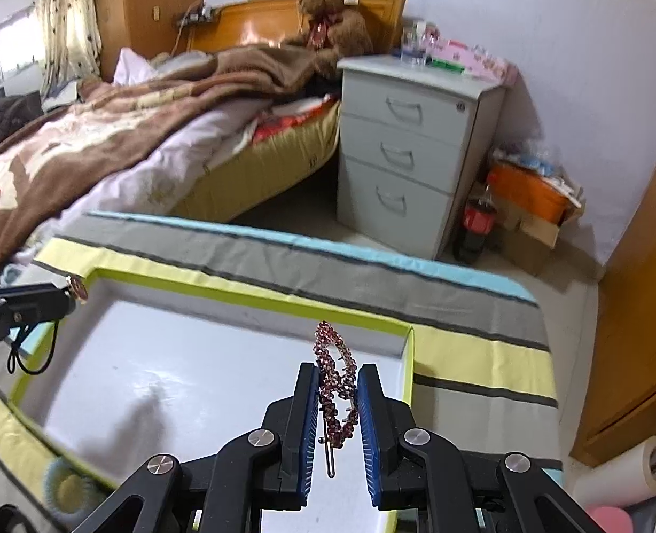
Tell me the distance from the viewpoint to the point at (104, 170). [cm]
The point at (104, 170) sits about 57.7 cm away.
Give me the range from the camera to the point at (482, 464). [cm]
6.2 cm, roughly.
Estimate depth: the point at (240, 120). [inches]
The point at (240, 120) sits about 30.6 in away.
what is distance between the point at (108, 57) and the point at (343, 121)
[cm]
Straight line: 208.7 cm.
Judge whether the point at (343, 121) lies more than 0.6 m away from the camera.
yep
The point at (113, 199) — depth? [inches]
Maybe 19.8 in.
